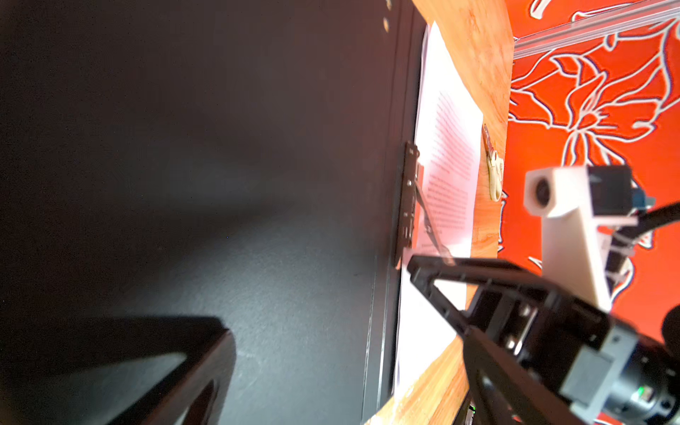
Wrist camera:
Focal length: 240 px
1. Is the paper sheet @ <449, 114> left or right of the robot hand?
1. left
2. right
2.
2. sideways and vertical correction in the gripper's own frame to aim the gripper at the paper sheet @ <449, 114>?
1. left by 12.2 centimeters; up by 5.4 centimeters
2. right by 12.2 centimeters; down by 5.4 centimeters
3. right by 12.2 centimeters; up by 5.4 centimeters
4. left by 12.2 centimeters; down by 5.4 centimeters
3.
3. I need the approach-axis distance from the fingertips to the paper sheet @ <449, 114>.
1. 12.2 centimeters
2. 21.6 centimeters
2.
